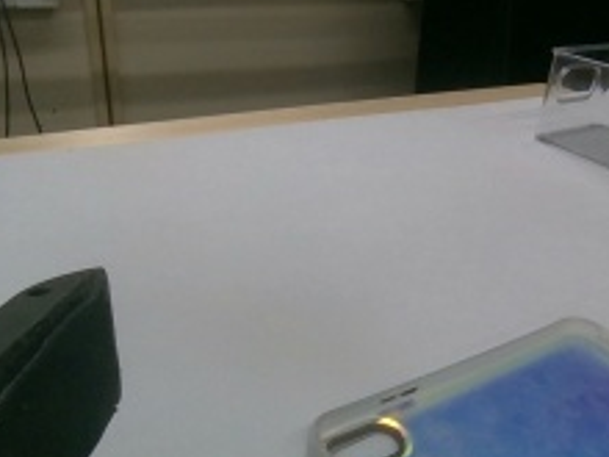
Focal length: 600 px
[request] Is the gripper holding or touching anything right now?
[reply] No, it doesn't appear to be holding or touching anything.
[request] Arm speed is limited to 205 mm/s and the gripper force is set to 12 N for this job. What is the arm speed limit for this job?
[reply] The arm speed limit is 205 mm/s.
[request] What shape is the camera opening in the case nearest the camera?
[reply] A rounded oval
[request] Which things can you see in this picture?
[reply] There is a white tabletop with a light wooden edge, a blue phone case with a clear rim, a clear case-like object, a dark gripper finger, and some cables near the wall.
[request] What depth would a depth sensor at the camera report for the spot at column 513, row 300? Reply in plain English.
[reply] Around 0.285 meters.
[request] Judging by depth only, is the phone case seen at column 516, row 455 nearer to the viewer than the spot at column 555, row 18? Reply YES or NO.
[reply] YES.
